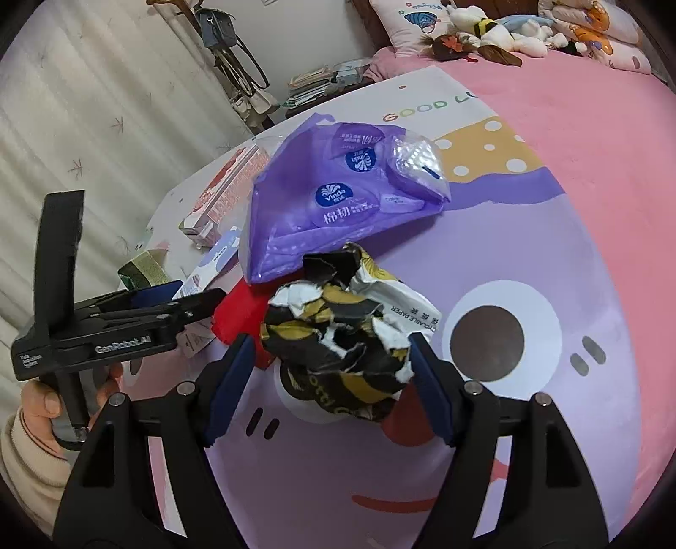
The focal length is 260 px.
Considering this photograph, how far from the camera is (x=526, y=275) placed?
114mm

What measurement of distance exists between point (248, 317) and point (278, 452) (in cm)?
8.3

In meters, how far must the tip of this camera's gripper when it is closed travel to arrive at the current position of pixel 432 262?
0.072

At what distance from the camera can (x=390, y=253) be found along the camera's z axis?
0.164 meters

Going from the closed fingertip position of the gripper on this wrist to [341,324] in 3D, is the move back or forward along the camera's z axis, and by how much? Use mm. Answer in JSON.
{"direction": "back", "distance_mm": 31}

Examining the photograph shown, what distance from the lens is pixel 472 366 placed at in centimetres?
10.6

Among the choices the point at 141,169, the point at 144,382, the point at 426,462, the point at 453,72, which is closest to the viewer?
the point at 426,462

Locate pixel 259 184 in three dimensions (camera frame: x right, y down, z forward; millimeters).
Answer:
(-39, -44, 133)

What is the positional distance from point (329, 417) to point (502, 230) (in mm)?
149

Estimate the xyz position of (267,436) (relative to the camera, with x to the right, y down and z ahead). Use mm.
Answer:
(-39, 104, 128)

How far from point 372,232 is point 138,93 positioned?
0.875 metres

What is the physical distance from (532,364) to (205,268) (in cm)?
22.3

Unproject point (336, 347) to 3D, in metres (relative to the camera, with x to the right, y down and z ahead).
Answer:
(0.002, 0.031, 0.095)

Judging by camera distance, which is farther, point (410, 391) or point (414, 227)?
point (414, 227)

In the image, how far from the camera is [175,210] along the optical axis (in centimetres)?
43.1

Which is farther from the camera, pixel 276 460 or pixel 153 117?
pixel 153 117

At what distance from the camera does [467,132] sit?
7.75 inches

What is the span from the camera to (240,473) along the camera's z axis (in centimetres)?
11.8

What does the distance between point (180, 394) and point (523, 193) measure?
216 mm

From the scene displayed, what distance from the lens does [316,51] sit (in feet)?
3.444

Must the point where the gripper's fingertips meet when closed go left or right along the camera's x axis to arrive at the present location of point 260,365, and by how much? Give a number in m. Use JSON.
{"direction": "left", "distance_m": 0.046}

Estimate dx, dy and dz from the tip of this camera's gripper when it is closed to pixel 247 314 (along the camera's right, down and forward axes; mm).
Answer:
(-46, -10, 5)

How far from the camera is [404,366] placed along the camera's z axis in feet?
0.304

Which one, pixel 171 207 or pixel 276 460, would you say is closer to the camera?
pixel 276 460

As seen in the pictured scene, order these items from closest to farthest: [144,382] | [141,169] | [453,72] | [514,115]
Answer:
[144,382] < [514,115] < [141,169] < [453,72]

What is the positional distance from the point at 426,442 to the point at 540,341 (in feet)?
0.244

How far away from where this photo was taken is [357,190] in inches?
5.94
